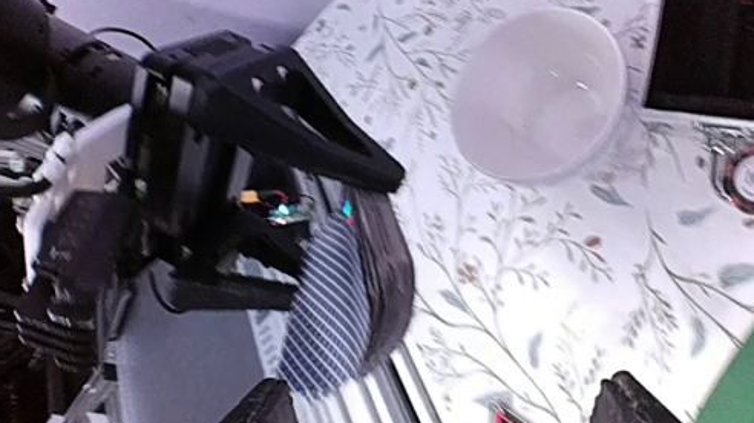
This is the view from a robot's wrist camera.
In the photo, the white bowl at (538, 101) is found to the right of the gripper.
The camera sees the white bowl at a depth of 36 centimetres.
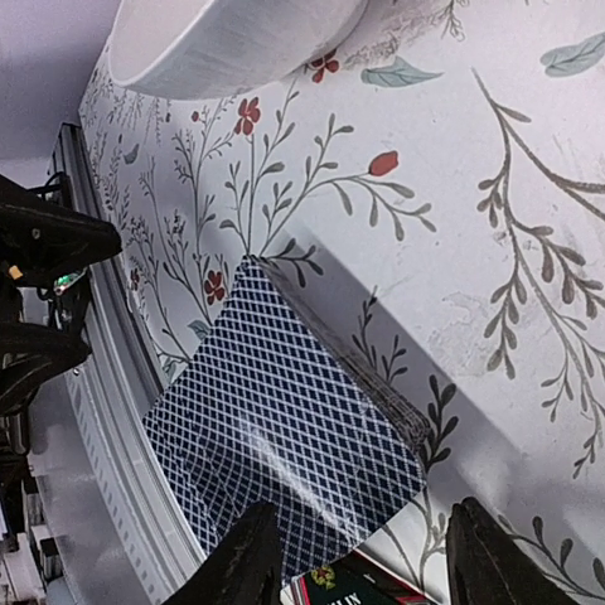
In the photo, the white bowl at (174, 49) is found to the left of the gripper.
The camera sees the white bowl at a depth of 9 centimetres.
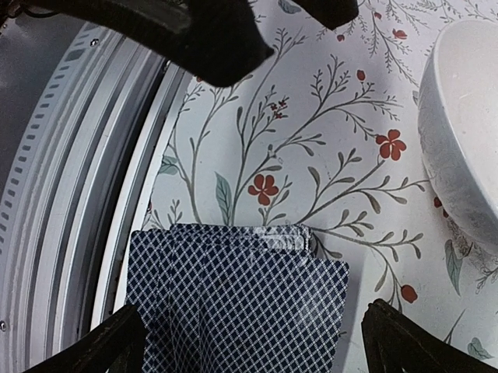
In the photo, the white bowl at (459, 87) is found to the right of the gripper.
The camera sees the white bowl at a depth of 11 centimetres.
